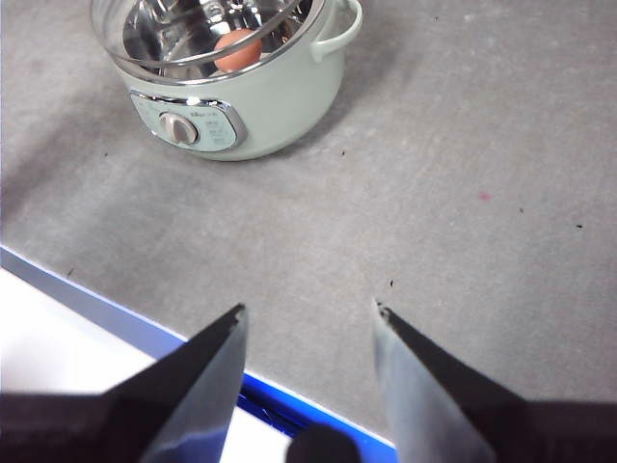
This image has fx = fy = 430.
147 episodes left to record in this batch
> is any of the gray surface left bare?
yes, most of it
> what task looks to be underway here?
loading or unloading a cooker
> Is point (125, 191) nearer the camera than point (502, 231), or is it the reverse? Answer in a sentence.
The closer one is point (502, 231).
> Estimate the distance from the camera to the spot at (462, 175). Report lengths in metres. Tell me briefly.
0.455 m or so.
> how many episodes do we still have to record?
There are 147 episodes left to record.
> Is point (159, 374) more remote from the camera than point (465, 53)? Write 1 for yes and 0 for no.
0
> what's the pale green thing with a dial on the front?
It's an electric cooker or steamer pot.
